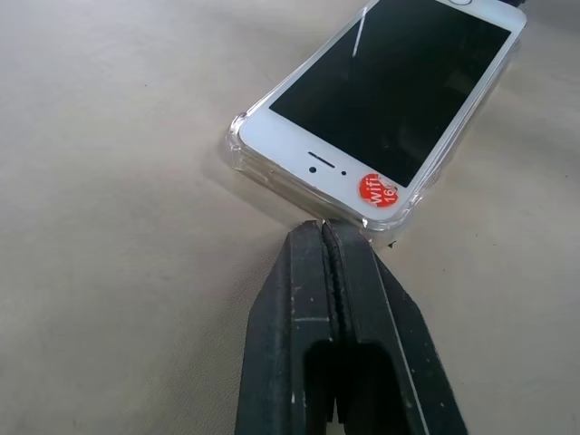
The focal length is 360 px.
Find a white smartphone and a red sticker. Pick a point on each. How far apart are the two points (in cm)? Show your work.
White smartphone: pixel (363, 122), depth ≈ 11.5 cm
Red sticker: pixel (375, 190), depth ≈ 10.2 cm
Offset in the image plane ≈ 2.3 cm
Depth offset = 11.5 - 10.2 = 1.3 cm
Straight-line distance = sqrt(offset in the image plane^2 + depth offset^2) = sqrt(2.3^2 + 1.3^2) = 2.6 cm
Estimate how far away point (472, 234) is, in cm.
11.0
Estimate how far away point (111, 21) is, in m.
0.151
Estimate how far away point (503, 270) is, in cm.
10.3
